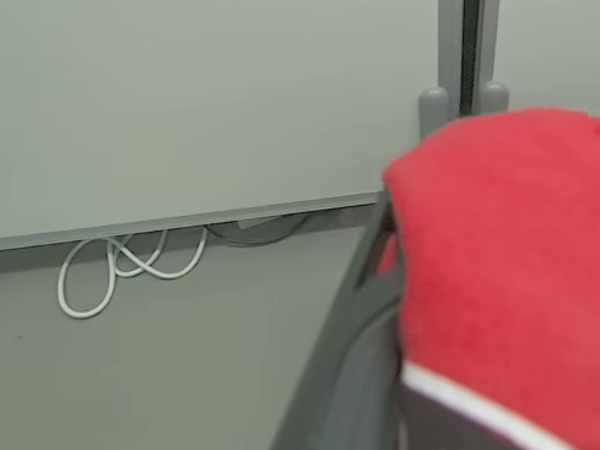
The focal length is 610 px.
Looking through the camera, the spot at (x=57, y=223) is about 87.3 centimetres away.
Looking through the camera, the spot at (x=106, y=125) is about 77.1 centimetres away.
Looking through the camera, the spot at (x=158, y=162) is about 81.0 centimetres away.
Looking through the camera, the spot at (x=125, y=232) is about 88.9 centimetres away.
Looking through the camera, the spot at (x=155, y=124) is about 77.2 centimetres away.
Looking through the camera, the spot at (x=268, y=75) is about 72.7 centimetres away.
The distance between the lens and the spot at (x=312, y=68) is 72.0 centimetres.
